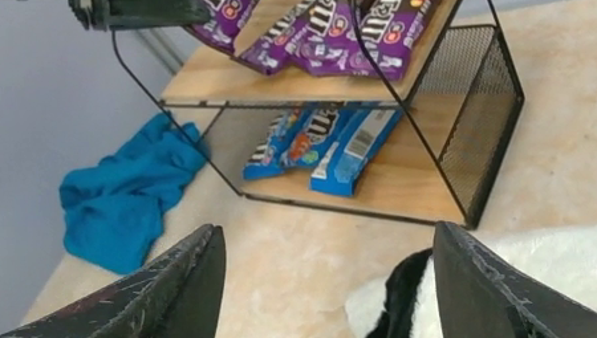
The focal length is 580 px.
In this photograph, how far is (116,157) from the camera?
31.29 inches

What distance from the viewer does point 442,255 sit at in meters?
0.136

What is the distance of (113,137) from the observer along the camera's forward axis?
0.936 meters

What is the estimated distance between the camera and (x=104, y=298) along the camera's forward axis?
9.6 cm

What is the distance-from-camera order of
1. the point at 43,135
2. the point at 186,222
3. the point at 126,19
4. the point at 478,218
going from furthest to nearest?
1. the point at 43,135
2. the point at 186,222
3. the point at 478,218
4. the point at 126,19

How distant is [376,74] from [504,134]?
0.195m

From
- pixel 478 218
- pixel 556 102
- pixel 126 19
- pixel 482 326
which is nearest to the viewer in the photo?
pixel 482 326

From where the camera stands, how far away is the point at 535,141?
51.7 centimetres

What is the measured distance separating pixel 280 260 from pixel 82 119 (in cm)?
46.4

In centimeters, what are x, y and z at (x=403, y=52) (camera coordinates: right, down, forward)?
(7.6, -8.3, 40.3)

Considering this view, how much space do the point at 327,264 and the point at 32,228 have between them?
0.484m

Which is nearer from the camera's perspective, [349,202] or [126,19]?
[126,19]

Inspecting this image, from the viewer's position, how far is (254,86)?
1.652ft

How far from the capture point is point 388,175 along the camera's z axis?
0.568 metres

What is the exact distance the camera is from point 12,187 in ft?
2.666

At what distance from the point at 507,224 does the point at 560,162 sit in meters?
0.075

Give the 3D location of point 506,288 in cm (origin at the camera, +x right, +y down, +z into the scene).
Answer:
(3.5, 2.0, 9.5)

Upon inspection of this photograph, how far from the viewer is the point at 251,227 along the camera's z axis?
2.137ft

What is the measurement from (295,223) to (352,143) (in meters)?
0.105

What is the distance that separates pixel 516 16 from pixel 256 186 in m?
0.358

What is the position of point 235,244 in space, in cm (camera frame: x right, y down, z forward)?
(-6.8, 8.4, 64.6)

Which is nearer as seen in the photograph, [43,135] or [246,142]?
[246,142]

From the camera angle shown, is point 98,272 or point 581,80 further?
point 98,272
